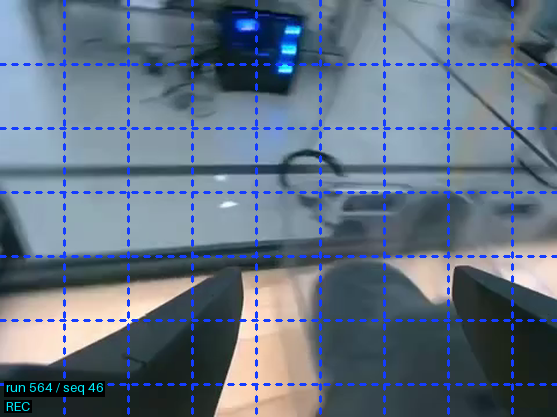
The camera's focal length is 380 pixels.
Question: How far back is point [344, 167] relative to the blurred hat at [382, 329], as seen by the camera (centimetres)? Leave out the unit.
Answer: 163

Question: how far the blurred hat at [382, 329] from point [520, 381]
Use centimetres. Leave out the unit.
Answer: 22

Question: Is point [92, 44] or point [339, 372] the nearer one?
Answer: point [339, 372]

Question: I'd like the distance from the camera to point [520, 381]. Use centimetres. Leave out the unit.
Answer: 7

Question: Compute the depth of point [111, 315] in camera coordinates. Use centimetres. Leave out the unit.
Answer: 29

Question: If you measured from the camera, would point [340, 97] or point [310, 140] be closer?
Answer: point [310, 140]

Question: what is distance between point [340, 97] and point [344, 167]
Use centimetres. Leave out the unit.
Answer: 76

